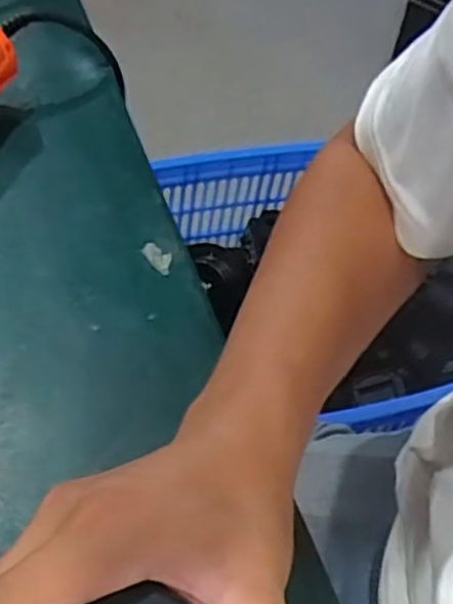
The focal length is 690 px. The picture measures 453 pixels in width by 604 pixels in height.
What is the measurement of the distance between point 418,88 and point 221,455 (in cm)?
21.3

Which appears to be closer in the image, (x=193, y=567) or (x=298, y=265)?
(x=193, y=567)

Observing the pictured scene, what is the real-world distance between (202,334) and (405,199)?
0.13 m

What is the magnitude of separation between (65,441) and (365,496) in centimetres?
24.9

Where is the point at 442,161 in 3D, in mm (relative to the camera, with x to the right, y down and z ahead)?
(102, -66, 351)

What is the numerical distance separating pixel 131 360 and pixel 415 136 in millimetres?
189

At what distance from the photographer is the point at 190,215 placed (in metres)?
1.16

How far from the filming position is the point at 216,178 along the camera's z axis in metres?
1.13

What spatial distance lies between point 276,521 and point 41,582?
9.2cm

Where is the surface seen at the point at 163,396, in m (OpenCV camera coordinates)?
(-0.035, 0.053, 0.381)

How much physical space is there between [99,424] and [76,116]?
286 millimetres

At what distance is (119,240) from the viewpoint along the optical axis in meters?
0.46

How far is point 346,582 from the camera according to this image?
47.2cm

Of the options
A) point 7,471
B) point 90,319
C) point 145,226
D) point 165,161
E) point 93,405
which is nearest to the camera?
point 7,471

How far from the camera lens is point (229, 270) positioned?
3.726 ft

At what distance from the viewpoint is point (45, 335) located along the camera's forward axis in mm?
397

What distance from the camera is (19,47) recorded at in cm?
57.3

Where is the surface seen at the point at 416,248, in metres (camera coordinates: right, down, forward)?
(0.100, -0.027, 0.380)

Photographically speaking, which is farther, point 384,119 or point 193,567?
point 384,119

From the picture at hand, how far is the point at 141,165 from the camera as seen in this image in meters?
0.52

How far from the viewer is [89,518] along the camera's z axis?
0.21m

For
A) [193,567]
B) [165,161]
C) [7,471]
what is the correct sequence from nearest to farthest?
[193,567] → [7,471] → [165,161]

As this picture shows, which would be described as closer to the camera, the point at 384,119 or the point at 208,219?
the point at 384,119
